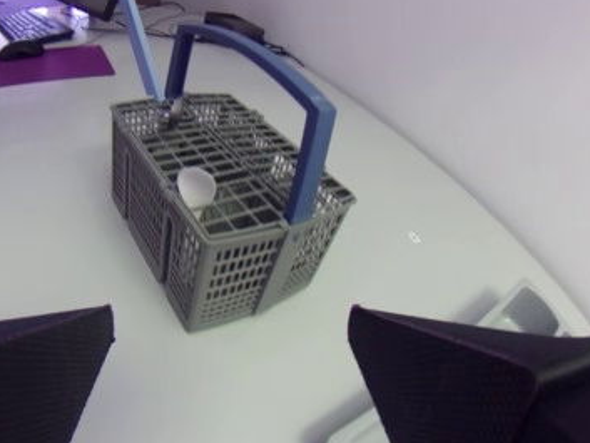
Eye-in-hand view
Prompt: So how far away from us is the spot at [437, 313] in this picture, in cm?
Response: 42.3 centimetres

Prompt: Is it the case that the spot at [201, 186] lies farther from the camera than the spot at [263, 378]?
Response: No

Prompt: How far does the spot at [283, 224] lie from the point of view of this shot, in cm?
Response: 26.9 centimetres

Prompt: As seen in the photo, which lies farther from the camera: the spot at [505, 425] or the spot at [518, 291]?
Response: The spot at [518, 291]

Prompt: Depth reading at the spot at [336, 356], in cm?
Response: 33.9 centimetres

